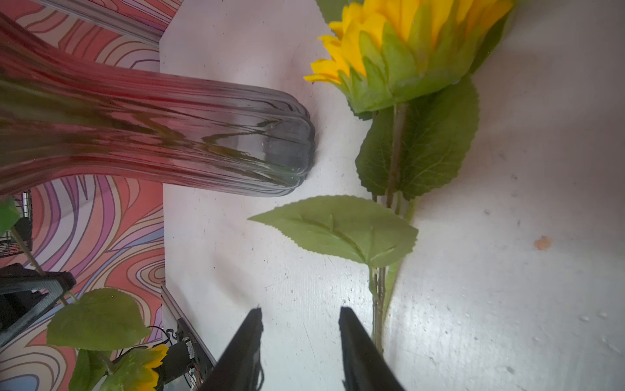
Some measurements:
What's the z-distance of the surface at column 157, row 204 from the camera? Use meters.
about 0.719 meters
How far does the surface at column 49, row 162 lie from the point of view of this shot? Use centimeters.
about 11.5 centimeters
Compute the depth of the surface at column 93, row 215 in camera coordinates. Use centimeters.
about 61.6 centimeters
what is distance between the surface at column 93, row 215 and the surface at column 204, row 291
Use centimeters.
about 42.9 centimeters
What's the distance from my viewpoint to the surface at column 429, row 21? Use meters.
about 0.089 meters
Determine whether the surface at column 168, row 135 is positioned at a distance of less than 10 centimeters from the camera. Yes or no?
no
